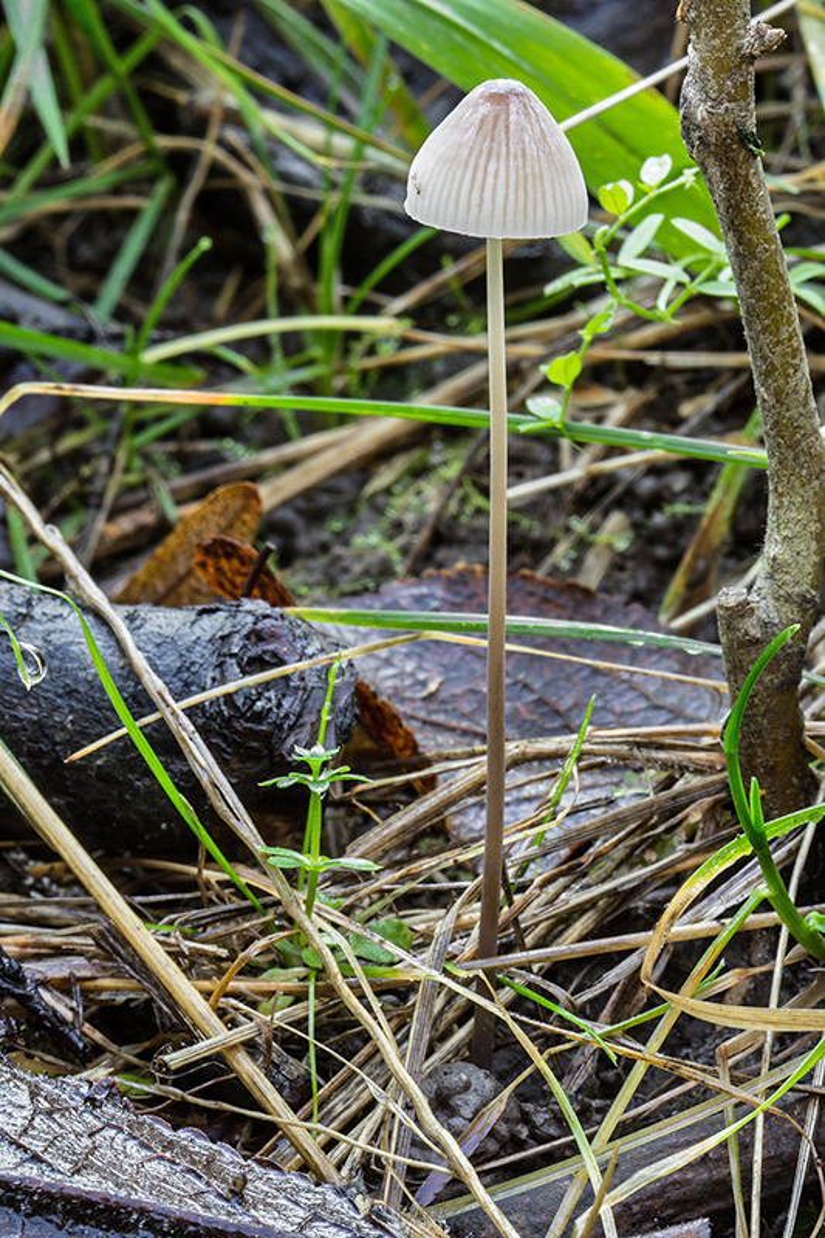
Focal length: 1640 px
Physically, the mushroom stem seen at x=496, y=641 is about 8.0 centimetres in length.
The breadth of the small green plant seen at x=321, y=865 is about 1.1 centimetres.
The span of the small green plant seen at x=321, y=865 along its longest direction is 4.7 centimetres.
